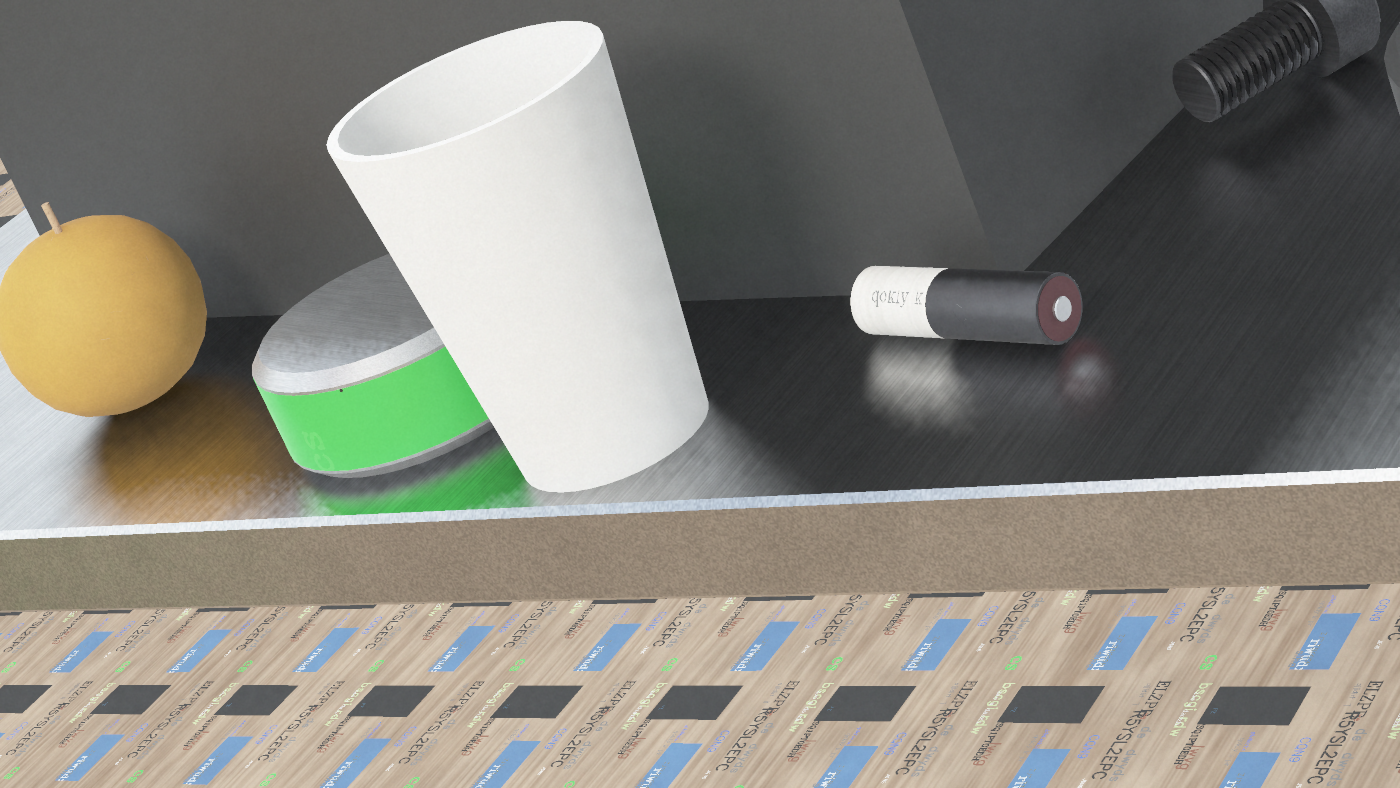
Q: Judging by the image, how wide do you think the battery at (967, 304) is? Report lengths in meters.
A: 0.018m
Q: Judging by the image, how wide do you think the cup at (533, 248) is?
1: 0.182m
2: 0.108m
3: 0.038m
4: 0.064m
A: 4: 0.064m
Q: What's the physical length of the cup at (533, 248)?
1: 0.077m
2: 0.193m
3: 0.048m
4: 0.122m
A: 4: 0.122m
